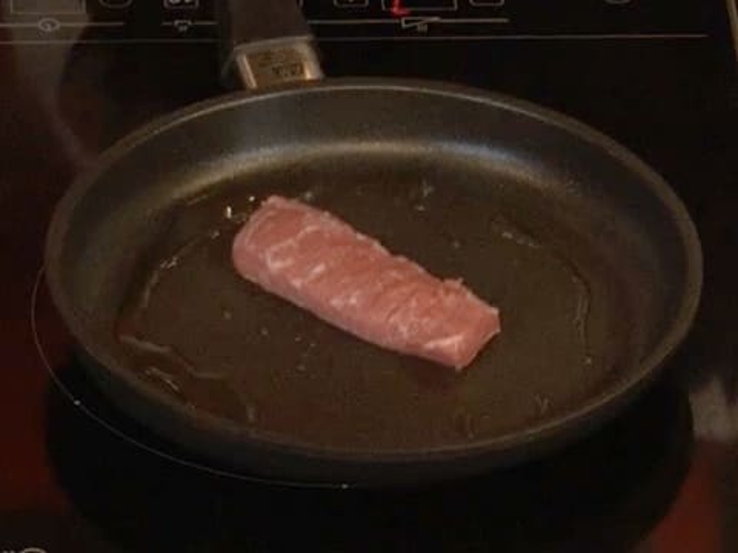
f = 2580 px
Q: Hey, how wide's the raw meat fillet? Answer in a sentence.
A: I'd put it at 4.0 centimetres.
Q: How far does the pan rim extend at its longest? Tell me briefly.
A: 26.4 centimetres.
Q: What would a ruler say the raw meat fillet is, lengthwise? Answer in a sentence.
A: I make the raw meat fillet about 11.6 centimetres.
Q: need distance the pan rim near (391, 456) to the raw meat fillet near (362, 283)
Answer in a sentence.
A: It comes to 15.3 centimetres.
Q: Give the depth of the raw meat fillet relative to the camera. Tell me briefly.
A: Looks like 112.1 centimetres.
